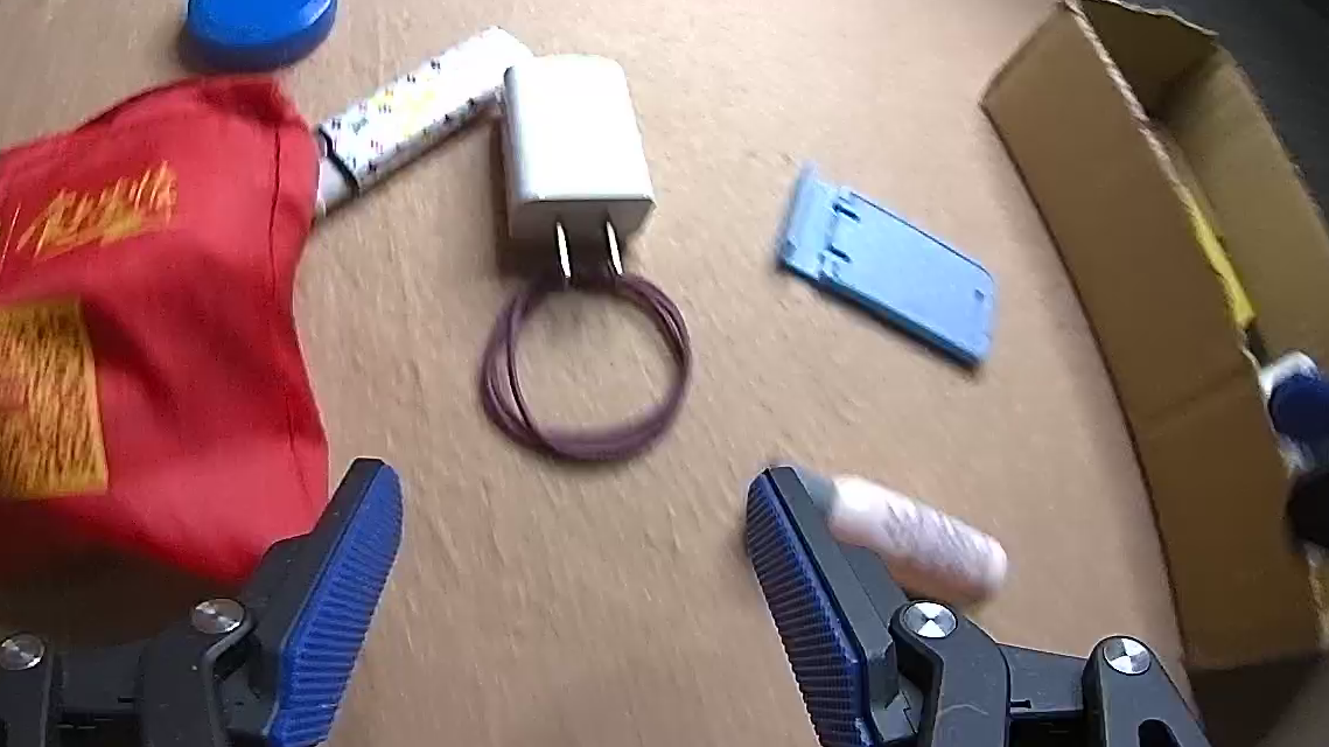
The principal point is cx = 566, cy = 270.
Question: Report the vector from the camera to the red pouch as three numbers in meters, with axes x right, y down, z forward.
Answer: [-0.084, 0.019, 0.112]

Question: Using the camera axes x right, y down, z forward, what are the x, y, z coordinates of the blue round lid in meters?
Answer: [-0.096, -0.085, 0.197]

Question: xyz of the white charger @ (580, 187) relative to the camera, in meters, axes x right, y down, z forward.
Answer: [0.002, -0.023, 0.173]

